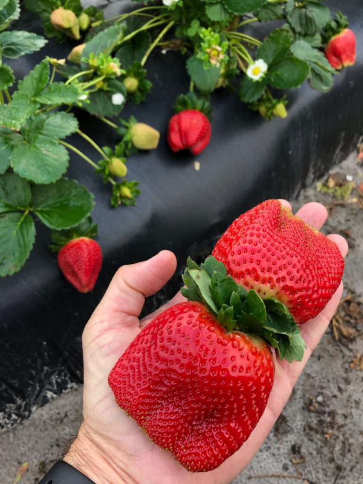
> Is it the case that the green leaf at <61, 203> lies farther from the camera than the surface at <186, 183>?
nope
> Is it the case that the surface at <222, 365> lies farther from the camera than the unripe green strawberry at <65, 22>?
nope
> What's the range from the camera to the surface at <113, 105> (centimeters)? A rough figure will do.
72 cm
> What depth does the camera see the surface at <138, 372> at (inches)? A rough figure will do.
22 in
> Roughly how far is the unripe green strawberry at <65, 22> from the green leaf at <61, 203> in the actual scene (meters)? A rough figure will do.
0.21 m
